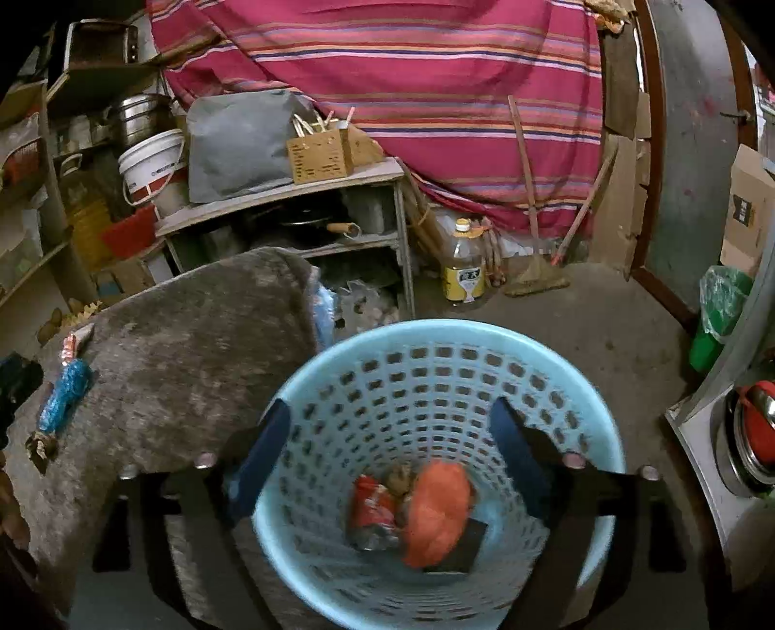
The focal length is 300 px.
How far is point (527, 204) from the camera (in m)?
1.127
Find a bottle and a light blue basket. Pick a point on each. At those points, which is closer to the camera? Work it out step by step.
Bottle: at (464, 261), depth ≈ 102.8 cm
Light blue basket: at (412, 390), depth ≈ 30.1 cm
Depths: 30.1 < 102.8
Closer: light blue basket
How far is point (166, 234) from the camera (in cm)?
71.6
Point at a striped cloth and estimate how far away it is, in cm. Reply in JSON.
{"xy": [429, 73], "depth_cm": 80.4}
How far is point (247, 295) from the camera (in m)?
0.358
